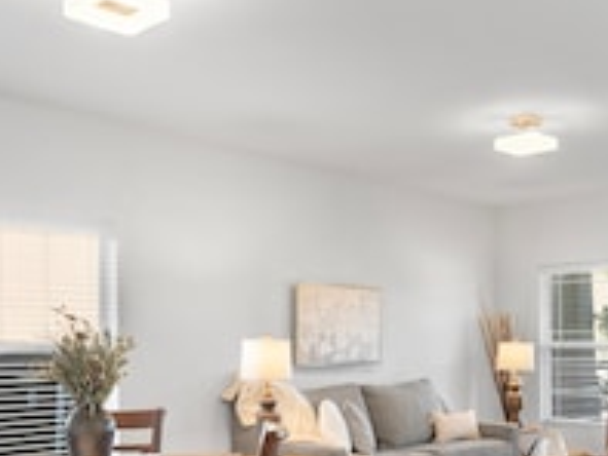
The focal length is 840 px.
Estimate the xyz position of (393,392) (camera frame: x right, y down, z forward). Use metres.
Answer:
(0.68, 1.24, 6.15)

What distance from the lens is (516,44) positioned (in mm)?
3784

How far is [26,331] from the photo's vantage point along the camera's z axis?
4683 mm

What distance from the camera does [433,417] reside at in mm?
6329

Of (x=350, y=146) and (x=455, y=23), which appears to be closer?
(x=455, y=23)

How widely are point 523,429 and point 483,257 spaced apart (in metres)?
1.99

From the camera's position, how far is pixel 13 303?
15.3ft

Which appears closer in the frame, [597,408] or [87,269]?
[87,269]

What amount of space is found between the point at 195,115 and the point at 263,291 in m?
1.43

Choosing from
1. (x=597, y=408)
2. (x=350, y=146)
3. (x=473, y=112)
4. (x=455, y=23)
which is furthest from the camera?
(x=597, y=408)

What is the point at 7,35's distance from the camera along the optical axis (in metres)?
3.83

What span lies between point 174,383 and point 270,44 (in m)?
2.34

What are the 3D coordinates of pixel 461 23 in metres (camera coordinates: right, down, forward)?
(0.66, -0.82, 3.55)

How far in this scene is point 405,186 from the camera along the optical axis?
705cm

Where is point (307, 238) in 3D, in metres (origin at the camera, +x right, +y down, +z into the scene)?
(0.04, 0.10, 6.24)

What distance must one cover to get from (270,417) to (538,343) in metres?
3.36

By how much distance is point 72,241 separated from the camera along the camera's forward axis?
16.3ft

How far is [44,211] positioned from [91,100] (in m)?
0.65

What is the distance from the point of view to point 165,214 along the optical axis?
211 inches

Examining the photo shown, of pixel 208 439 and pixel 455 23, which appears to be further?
pixel 208 439

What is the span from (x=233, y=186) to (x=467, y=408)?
326 centimetres

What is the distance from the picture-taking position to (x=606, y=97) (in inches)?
178

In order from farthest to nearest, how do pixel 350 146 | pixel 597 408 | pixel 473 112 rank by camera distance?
pixel 597 408, pixel 350 146, pixel 473 112
